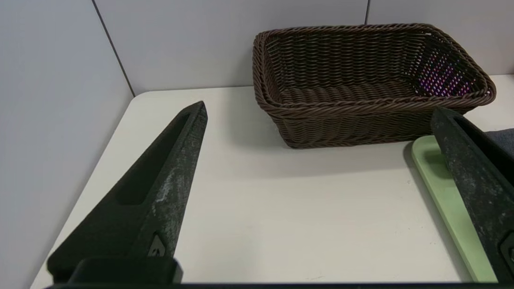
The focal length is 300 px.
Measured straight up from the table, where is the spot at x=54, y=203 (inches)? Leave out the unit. 1
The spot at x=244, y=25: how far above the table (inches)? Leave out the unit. 5
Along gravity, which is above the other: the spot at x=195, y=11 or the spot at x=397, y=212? spot at x=195, y=11
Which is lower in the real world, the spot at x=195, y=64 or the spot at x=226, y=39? spot at x=195, y=64
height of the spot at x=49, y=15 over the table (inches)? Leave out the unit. 7
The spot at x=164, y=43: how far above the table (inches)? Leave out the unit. 4
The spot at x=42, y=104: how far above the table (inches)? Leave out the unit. 4
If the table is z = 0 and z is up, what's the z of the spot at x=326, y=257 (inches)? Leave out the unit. 0
